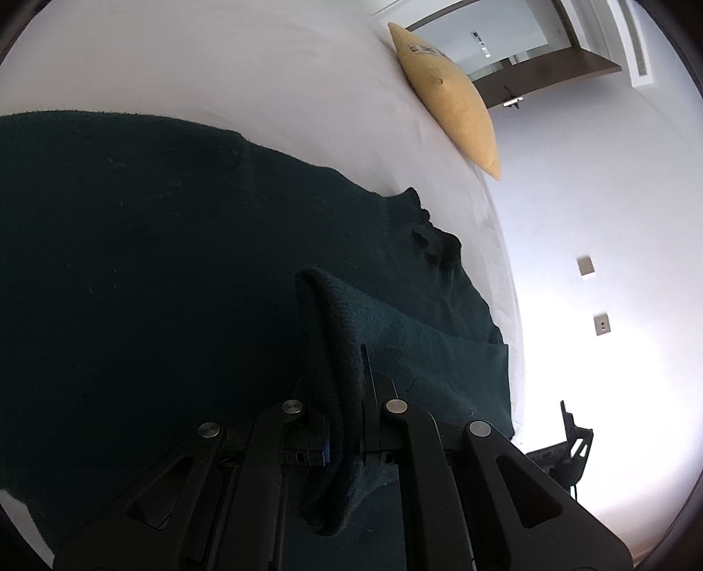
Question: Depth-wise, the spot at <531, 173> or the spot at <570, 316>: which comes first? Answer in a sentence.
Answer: Of the spot at <531, 173> and the spot at <570, 316>, the shallower in depth is the spot at <570, 316>.

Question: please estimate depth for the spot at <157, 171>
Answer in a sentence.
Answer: In camera coordinates, the spot at <157, 171> has a depth of 9.5 centimetres.

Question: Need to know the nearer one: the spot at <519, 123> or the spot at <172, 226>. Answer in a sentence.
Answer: Of the spot at <519, 123> and the spot at <172, 226>, the camera is closer to the spot at <172, 226>.

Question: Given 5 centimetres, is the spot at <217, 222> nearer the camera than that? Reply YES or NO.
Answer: NO

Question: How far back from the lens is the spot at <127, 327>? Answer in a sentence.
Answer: Along the camera's viewing axis, the spot at <127, 327> is 8.0 centimetres out.

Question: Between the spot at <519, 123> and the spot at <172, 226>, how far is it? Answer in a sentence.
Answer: Measured point to point, the spot at <172, 226> and the spot at <519, 123> are 268.5 centimetres apart.

